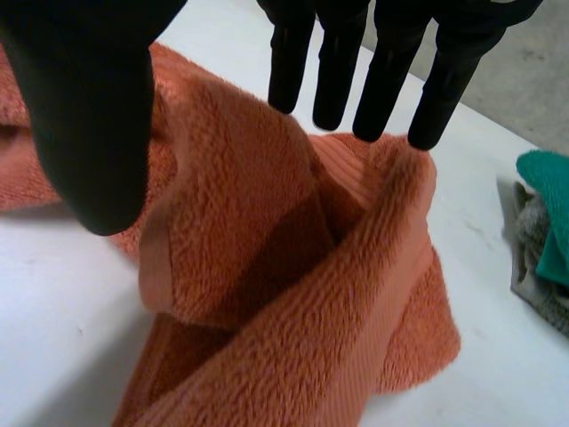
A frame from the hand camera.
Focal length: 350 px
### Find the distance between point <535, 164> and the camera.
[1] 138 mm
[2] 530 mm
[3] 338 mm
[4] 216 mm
3

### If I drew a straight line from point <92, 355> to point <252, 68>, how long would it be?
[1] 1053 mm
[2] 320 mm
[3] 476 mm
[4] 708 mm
2

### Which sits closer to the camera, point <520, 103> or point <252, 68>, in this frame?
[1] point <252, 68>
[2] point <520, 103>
1

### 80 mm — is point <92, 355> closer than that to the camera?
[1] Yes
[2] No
2

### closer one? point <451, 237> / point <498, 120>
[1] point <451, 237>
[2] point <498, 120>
1

